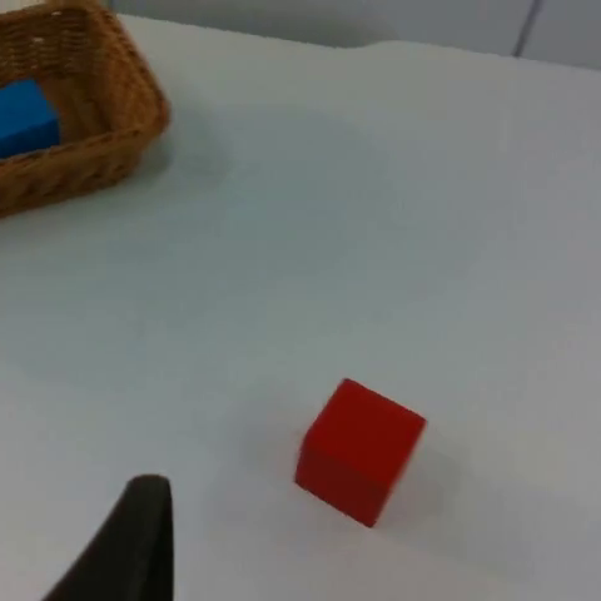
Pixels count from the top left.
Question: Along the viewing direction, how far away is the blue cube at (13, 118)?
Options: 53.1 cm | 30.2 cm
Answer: 53.1 cm

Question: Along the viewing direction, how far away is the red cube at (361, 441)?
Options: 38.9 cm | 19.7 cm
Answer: 38.9 cm

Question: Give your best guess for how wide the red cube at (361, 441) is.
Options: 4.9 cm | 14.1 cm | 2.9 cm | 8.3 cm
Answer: 4.9 cm

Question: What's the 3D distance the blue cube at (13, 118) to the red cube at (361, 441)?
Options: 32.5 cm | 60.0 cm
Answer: 32.5 cm

